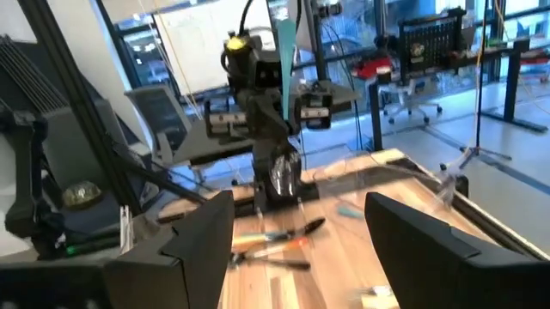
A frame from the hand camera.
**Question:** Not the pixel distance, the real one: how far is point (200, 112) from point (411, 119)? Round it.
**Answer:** approx. 2.6 metres

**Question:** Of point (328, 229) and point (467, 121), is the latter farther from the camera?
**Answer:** yes

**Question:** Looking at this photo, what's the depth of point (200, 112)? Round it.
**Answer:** approx. 3.2 metres

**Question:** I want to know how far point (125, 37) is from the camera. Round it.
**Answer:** approx. 3.2 metres

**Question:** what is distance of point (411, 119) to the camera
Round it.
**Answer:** approx. 3.5 metres

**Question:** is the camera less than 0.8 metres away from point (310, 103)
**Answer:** yes

